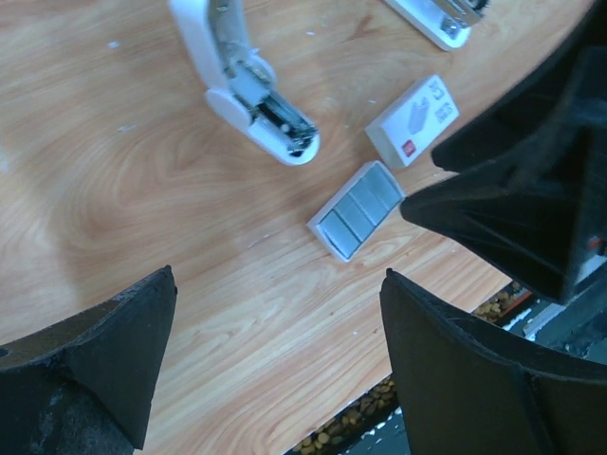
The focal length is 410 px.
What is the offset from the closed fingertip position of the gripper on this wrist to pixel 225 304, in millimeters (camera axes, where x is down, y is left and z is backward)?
(22, 32, -68)

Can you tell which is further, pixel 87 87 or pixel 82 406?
pixel 87 87

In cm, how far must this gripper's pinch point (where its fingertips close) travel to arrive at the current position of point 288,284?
8.4

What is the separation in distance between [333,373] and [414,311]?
5.84 inches

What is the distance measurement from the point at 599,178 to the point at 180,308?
179 mm

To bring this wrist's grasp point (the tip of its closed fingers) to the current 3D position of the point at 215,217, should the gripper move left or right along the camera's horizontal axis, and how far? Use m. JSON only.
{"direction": "left", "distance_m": 0.037}

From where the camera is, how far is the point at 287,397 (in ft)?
0.77

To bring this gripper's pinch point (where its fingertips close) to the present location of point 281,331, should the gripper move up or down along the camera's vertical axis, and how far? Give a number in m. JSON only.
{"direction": "down", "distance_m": 0.040}

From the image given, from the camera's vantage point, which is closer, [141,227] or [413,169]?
[141,227]

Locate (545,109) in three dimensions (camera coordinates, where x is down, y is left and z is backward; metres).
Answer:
(-0.045, -0.093, -0.162)

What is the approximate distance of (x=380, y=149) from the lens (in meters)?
0.25

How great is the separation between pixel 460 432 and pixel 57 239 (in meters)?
0.18

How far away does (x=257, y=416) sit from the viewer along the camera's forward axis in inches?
8.90

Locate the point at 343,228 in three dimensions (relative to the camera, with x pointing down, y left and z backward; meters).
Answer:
(0.001, -0.022, -0.232)

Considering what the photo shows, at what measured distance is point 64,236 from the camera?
0.18 metres

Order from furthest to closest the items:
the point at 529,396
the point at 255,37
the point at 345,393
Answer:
the point at 345,393, the point at 255,37, the point at 529,396

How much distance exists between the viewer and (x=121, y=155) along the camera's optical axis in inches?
7.62

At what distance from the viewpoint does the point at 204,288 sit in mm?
212

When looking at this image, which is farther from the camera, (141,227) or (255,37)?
(255,37)

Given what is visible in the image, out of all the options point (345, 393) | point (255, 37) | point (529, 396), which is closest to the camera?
point (529, 396)

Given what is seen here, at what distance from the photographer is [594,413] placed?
0.05 metres

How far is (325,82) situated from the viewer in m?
0.24

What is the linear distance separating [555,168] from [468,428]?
75mm

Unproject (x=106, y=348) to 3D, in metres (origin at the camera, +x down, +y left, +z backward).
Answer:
(0.027, 0.043, -0.087)

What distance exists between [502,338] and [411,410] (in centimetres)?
4.0

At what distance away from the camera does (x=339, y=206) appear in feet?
0.76

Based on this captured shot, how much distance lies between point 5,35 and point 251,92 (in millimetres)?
111
